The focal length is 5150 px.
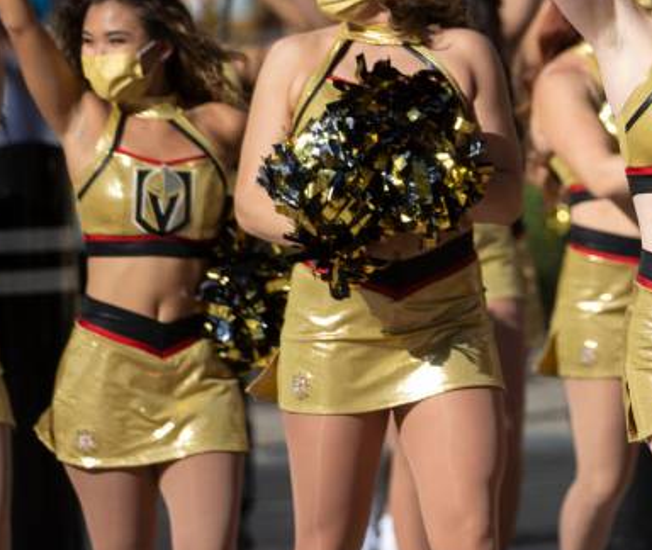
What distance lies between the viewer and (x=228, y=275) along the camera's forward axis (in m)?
12.2

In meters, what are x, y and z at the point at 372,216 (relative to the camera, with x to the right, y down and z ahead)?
(0.10, -0.12, 10.80)

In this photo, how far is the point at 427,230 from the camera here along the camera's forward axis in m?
10.8

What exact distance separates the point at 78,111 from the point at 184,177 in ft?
1.38

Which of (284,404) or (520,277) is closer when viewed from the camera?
(284,404)

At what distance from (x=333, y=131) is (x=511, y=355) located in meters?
4.17

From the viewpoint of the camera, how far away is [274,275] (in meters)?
12.2

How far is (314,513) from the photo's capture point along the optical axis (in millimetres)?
11275

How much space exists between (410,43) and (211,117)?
1.21 metres

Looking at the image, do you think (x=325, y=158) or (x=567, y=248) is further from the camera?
(x=567, y=248)

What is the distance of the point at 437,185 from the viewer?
10.8 meters

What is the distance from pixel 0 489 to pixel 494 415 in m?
1.94

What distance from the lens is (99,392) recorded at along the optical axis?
12186 millimetres

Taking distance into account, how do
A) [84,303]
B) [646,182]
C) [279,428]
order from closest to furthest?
1. [646,182]
2. [84,303]
3. [279,428]

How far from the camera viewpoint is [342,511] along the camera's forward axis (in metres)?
11.3

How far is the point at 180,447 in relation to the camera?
39.5 ft

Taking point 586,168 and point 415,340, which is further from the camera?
point 586,168

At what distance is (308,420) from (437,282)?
415 mm

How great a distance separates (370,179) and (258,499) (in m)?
11.4

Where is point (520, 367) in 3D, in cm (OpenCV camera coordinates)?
(57, 27, 1510)

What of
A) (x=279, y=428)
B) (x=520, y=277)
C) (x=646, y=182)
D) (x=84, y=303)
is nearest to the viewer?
(x=646, y=182)

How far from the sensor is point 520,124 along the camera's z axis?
15.6 meters

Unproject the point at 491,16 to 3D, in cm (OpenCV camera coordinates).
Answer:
(50, -78, 1547)
